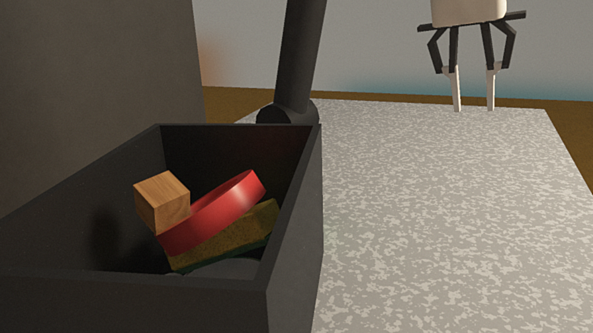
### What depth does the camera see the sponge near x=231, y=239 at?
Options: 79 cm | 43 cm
43 cm

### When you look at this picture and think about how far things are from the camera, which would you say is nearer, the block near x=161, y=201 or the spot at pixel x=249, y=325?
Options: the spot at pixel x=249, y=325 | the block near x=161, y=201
the spot at pixel x=249, y=325

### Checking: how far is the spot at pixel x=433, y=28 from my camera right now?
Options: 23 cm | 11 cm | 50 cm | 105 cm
50 cm

